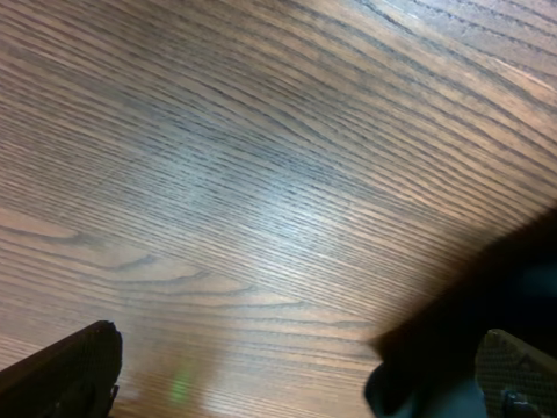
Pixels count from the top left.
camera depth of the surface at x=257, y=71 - 15.7 centimetres.
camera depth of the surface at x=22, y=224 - 21.3 centimetres.
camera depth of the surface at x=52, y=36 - 15.5 centimetres.
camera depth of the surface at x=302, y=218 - 19.8 centimetres.
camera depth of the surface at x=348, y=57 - 15.1 centimetres.
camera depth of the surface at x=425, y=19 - 14.0 centimetres.
